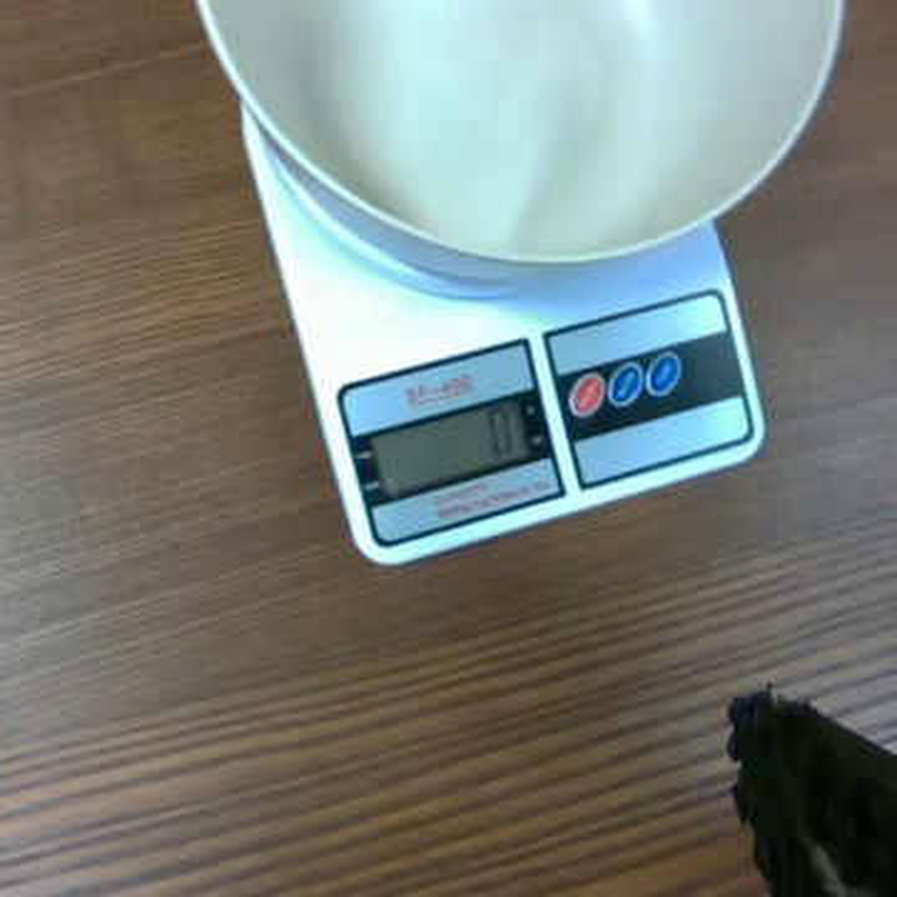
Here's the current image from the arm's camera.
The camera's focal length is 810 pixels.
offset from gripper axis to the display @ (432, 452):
1.8 cm right / 4.7 cm down.
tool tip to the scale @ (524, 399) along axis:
18.3 cm.
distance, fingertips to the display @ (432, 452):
17.9 cm.
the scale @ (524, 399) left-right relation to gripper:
Right.
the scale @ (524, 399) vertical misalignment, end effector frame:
3.3 cm down.
